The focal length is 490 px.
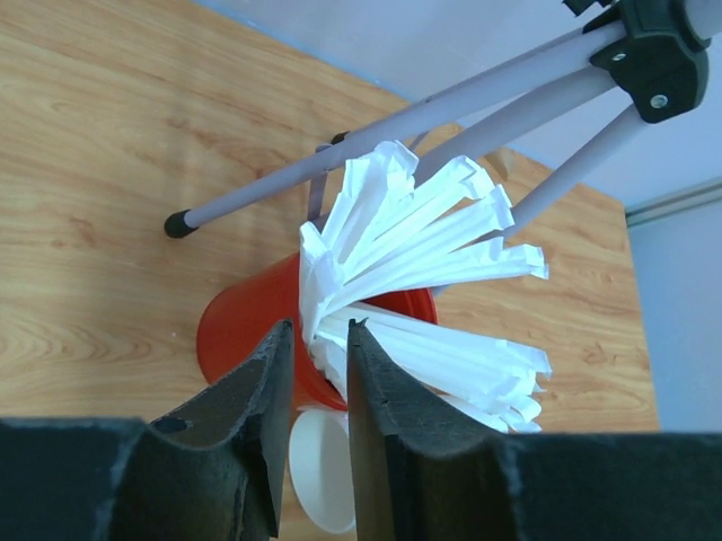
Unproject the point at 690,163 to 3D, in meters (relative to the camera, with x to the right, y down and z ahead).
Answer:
(0.486, -0.158, 0.754)

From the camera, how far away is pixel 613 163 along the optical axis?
75.5 cm

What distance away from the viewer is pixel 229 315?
0.332 metres

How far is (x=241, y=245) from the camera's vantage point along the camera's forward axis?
0.411 metres

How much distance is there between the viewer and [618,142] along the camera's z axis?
24.6 centimetres

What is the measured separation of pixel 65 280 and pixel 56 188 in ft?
0.221

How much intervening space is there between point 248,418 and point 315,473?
1.167 ft

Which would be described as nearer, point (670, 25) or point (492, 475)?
point (492, 475)

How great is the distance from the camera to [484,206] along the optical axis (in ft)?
0.893

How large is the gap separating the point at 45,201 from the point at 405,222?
0.252 meters

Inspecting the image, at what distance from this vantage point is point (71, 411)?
1.002ft

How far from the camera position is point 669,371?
2.688 ft

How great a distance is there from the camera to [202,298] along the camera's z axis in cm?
37.9

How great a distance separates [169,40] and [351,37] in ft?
0.593

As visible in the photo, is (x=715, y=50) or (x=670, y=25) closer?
(x=670, y=25)

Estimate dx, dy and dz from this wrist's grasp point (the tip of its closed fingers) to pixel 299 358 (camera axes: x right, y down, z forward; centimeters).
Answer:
(-2.0, 2.8, 10.7)

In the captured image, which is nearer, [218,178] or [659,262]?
[218,178]

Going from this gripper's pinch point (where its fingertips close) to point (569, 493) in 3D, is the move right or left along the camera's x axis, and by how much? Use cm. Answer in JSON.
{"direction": "right", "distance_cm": 2.6}

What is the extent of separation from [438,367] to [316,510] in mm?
214

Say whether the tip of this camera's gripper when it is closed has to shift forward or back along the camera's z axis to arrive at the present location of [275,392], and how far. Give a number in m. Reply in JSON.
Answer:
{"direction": "back", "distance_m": 0.054}

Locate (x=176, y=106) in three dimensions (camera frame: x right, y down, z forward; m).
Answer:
(-0.158, -0.140, 0.405)

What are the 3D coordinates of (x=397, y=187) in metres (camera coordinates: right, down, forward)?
(0.017, -0.040, 0.237)

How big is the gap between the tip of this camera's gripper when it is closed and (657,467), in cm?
11.9

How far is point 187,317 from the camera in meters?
0.368

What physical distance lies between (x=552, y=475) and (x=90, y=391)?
13.79 inches

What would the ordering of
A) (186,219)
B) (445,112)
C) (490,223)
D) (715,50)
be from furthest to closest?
(715,50), (186,219), (490,223), (445,112)

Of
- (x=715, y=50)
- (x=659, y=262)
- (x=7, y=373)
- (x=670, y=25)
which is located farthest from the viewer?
(x=659, y=262)
